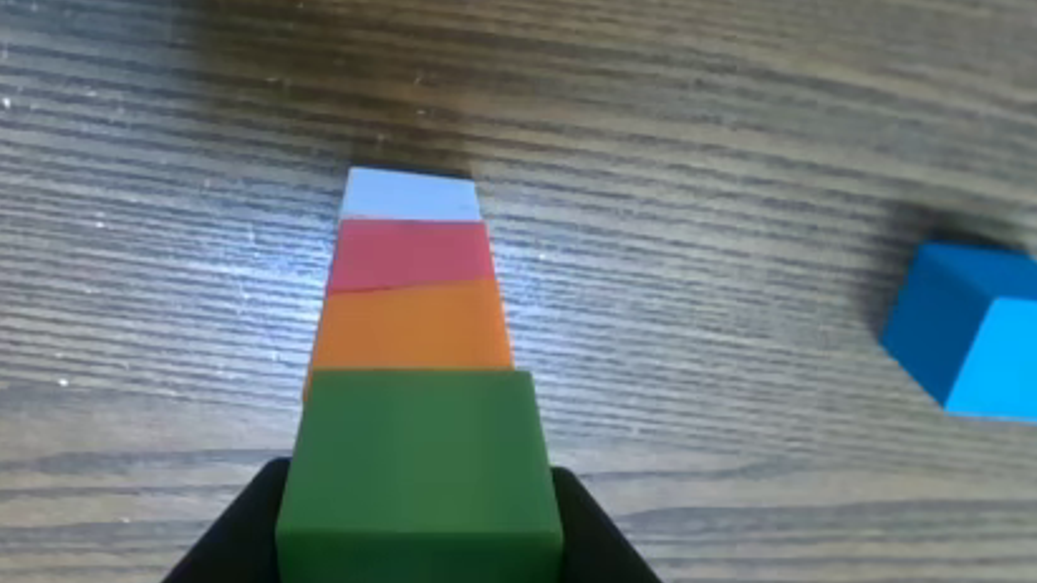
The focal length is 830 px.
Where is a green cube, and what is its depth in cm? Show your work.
Pixel: (422, 538)
Edge pixels: (278, 537), (561, 537)
Size in the image = 561 - 278 = 283 px
Actual size: about 2.5 cm
Distance = focal length * actual size / size in the image = 830 * 2.5 / 283 = 7.3 cm
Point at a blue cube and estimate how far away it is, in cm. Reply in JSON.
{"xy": [1000, 334], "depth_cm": 15.6}
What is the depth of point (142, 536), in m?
0.21
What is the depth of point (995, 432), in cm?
19.6
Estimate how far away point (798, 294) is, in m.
0.18
